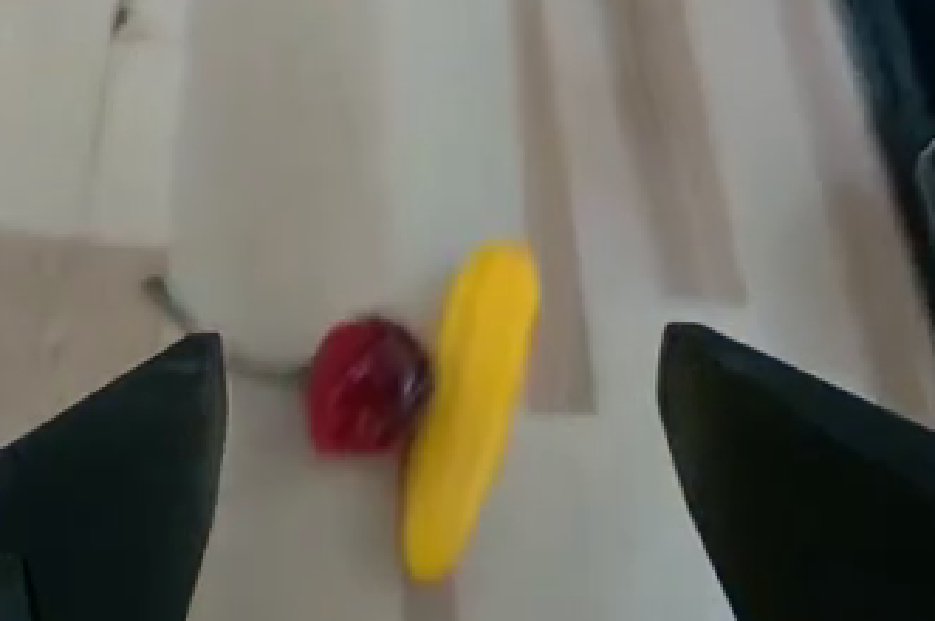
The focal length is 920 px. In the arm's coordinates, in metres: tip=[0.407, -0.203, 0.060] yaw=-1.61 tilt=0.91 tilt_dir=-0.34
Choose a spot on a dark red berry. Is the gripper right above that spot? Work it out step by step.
Dark red berry: pixel (365, 385)
Where the gripper would land: (291, 476)
Gap right in the picture ≈ 0.008 m
Gap up in the picture ≈ 0.012 m
Picture right, in the arm's axes = (cos(yaw), sin(yaw)) = (cos(-1.61), sin(-1.61)) = (-0.039, -0.999)
Picture up, in the arm's axes = (-sin(yaw), cos(yaw)) = (0.999, -0.039)
Move = gap right * picture right + gap up * picture up = 0.008 * (-0.039, -0.999) + 0.012 * (0.999, -0.039) = (0.012, -0.008) m
New position = tip + move = (0.407, -0.203) + (0.012, -0.008) = (0.419, -0.211) m
Length of the move = sqrt(0.012^2 + (-0.008)^2) = 0.014 m
Lined up (within 0.02 m)? 0.014 < 0.02, so yes
